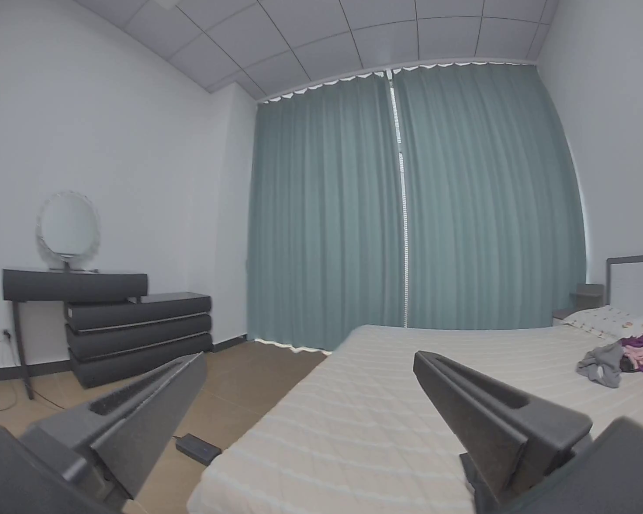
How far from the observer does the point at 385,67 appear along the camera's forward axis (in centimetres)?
190.4

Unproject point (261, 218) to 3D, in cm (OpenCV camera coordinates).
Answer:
(-64.4, -41.1, 236.3)

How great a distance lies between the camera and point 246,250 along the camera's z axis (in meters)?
2.37

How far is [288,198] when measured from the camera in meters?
2.27

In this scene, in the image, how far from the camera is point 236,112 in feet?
7.10

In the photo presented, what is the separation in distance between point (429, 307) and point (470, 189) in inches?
41.14

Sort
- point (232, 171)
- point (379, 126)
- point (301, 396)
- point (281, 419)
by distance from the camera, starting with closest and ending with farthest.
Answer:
point (281, 419)
point (301, 396)
point (379, 126)
point (232, 171)

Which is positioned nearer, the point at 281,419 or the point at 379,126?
the point at 281,419

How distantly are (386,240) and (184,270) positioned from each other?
192.5 cm

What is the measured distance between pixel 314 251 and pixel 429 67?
7.545ft

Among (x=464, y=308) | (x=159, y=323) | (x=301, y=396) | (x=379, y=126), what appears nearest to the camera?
(x=301, y=396)

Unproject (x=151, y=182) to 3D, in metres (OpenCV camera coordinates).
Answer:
(-1.510, -0.655, 1.650)

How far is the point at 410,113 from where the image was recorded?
1.86 meters

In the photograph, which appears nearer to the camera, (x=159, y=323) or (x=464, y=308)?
(x=159, y=323)

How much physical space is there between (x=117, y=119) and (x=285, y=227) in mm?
1853

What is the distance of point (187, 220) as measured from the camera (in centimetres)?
203.8

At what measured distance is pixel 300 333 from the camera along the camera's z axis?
2146 millimetres

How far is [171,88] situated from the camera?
168.4 centimetres

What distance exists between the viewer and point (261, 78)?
2080 mm

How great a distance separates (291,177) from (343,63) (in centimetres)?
136.8

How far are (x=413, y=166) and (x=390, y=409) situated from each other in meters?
1.87

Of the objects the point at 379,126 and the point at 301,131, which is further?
the point at 301,131

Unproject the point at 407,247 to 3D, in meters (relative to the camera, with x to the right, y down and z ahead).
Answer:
(0.721, -0.073, 1.848)
